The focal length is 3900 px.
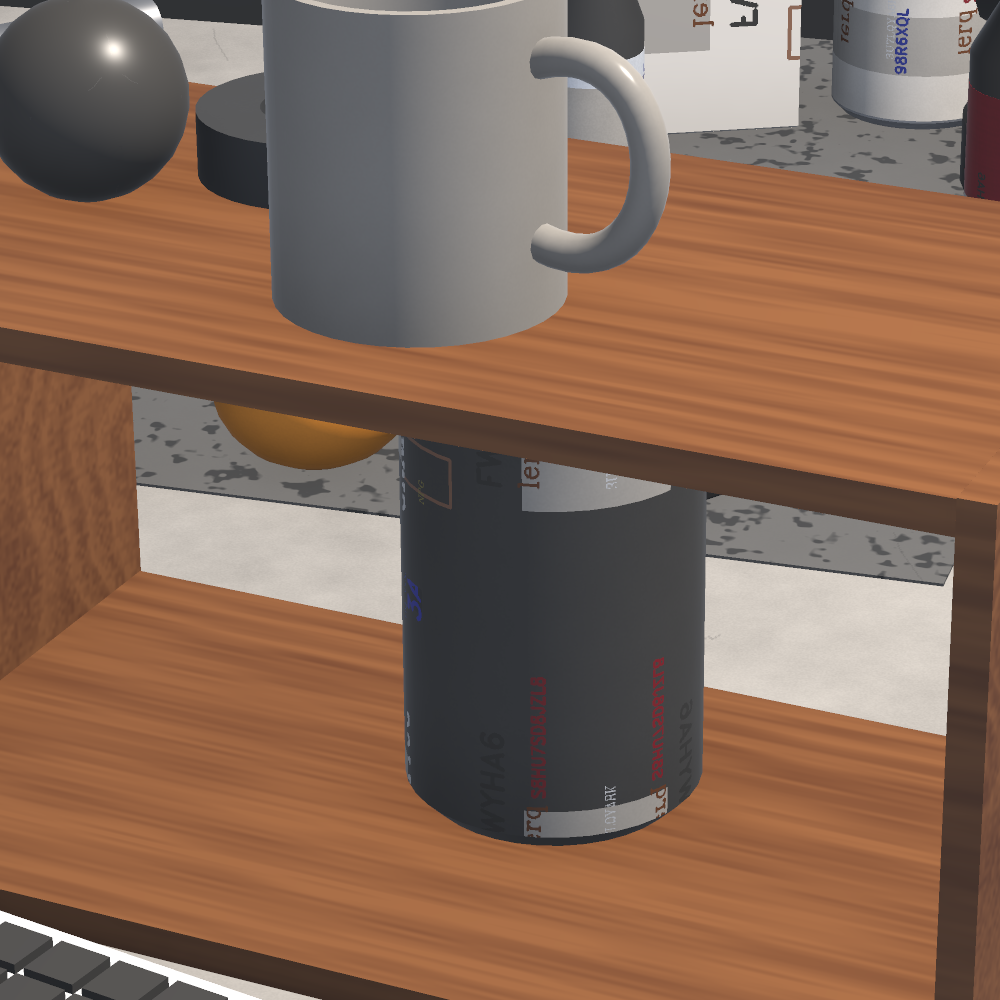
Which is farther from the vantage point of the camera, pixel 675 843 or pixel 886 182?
pixel 886 182

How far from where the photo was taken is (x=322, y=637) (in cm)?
120.4

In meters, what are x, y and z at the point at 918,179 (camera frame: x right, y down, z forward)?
(0.172, -0.132, 1.601)

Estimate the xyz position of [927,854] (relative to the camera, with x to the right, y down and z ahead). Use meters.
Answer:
(0.118, 0.098, 1.079)

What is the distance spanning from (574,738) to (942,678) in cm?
17.6

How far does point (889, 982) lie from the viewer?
101.8 cm

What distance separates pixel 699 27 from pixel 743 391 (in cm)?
70.9

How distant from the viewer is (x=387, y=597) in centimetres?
125.1

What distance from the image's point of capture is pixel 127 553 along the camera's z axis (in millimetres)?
1239

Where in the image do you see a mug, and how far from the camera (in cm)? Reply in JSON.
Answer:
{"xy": [438, 166], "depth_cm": 95.7}

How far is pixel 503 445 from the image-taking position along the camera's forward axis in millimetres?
939

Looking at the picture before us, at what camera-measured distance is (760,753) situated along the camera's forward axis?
1133mm

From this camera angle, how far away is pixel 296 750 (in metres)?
1.137

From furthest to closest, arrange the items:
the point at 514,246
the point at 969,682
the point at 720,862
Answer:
the point at 720,862 → the point at 514,246 → the point at 969,682

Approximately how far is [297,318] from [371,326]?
0.93 inches

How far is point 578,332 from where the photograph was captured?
3.230 feet

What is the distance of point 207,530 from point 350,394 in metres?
0.354

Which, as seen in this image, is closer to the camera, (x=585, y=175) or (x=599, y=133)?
(x=585, y=175)
